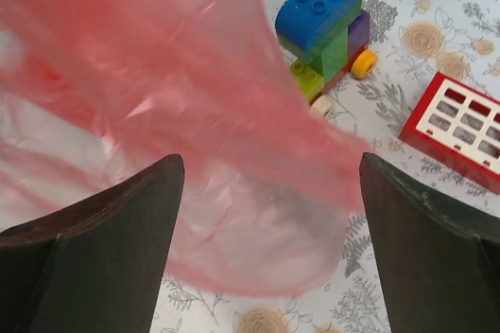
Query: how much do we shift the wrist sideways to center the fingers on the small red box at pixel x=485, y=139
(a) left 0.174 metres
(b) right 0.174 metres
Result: (b)
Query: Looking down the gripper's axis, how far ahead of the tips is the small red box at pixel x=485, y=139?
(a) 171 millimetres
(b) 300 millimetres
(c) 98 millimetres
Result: (c)
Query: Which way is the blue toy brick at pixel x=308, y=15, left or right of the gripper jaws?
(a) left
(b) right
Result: (b)
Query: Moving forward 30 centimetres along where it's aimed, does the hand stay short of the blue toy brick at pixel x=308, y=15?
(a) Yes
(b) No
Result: (b)
